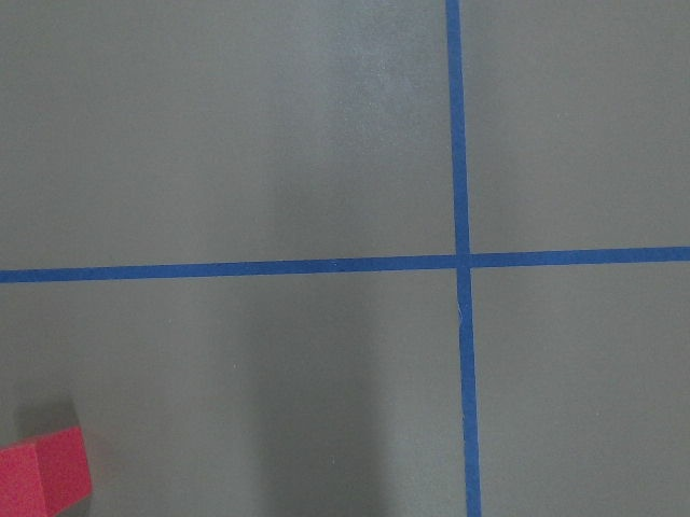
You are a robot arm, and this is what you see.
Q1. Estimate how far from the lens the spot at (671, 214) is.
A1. 35.1 cm

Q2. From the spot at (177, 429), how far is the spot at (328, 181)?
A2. 21.8 cm

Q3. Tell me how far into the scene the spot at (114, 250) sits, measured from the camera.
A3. 38.9 cm

